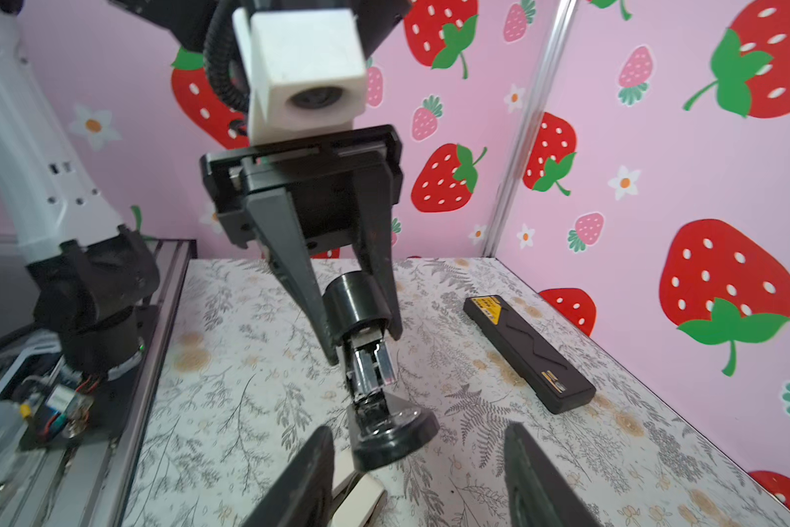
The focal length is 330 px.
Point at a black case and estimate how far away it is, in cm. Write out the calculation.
Position in the image: (530, 354)
Edge pixels: (470, 297), (580, 406)
Apparent size = √((580 − 470)² + (406 − 297)²) = 155 px
Actual size ≈ 24.8 cm
Distance from the camera = focal length × actual size / apparent size = 330 × 24.8 / 155 = 52.8 cm
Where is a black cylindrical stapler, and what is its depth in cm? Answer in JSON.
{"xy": [355, 301], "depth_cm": 14.4}
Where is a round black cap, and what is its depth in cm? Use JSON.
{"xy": [394, 437], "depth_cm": 12.5}
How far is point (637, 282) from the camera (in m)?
0.631
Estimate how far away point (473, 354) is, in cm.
55.3
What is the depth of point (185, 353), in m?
0.426
